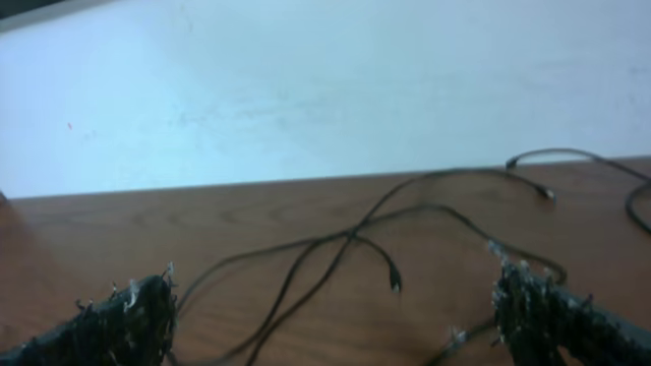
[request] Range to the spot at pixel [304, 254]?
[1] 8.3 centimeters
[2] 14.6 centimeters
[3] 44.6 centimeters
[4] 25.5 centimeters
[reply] 3
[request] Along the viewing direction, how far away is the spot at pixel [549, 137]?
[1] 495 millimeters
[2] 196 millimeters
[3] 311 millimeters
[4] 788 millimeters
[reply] 1
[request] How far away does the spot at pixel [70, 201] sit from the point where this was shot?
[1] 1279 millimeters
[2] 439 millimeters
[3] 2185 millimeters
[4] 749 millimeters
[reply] 4
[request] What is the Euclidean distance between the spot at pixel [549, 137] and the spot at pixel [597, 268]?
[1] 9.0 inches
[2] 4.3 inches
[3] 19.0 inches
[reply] 1
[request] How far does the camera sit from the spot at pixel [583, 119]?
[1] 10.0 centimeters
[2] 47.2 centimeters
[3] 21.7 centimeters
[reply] 2
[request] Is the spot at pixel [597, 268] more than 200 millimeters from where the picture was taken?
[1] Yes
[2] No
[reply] 1
